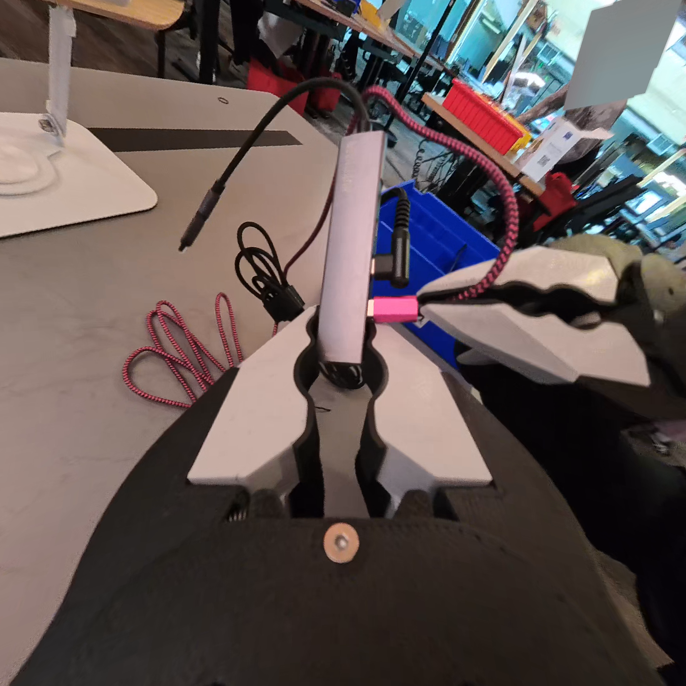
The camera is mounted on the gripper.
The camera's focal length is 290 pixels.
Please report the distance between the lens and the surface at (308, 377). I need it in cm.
Maybe 10cm.
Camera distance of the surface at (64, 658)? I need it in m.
That's 0.04m.
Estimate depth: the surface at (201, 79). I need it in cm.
It's roughly 200cm from the lens.
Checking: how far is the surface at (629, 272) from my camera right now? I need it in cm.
I'd say 14cm.
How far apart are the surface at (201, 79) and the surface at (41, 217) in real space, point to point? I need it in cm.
Close to 254cm.
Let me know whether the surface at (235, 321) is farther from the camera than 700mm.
No
